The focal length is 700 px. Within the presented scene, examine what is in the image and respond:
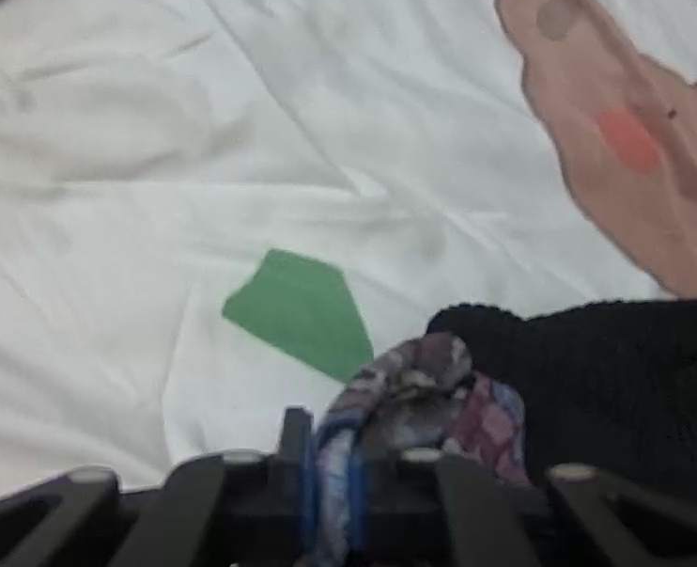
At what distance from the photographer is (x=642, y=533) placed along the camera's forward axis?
0.083 m

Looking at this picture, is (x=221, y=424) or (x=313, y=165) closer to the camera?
(x=221, y=424)

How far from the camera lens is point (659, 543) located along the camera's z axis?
3.16 inches

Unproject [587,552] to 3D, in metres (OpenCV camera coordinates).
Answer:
(0.029, 0.033, 0.077)

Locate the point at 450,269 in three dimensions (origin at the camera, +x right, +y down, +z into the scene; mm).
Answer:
(38, -5, 257)

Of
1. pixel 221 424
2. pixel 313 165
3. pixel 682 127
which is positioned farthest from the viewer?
pixel 682 127

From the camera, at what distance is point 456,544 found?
7.7cm

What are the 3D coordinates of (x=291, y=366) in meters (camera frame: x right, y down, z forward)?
(-0.018, 0.027, 0.226)

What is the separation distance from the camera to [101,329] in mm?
211

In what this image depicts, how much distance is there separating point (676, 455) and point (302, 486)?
0.174 metres

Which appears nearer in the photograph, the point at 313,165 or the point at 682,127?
the point at 313,165

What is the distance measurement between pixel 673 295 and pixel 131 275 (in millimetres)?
223

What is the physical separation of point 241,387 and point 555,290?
0.129 metres

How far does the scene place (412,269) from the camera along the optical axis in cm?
25.2

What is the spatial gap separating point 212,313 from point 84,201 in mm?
59

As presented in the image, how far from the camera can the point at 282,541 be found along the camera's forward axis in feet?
0.318

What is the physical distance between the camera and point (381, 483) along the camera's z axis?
10.5 centimetres

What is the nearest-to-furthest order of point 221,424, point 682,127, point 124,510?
point 124,510 → point 221,424 → point 682,127

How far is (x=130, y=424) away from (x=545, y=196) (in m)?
0.187

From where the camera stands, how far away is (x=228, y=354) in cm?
22.1

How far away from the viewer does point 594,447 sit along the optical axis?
0.224 meters

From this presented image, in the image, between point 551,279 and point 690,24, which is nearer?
point 551,279

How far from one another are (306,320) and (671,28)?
0.293 metres
